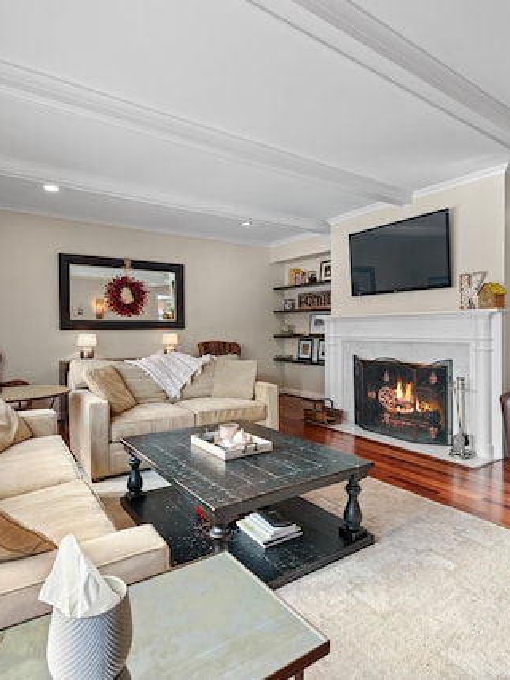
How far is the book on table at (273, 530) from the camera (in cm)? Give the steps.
Endpoints: (236, 521), (302, 533)
Actual size ≈ 34.2 cm
Size in pixels = √((302 - 236)² + (533 - 521)²) = 67 px
Focal length ≈ 430 px
Depth = focal length · actual size / size in pixels = 430 · 34.2 / 67 = 219.5 cm
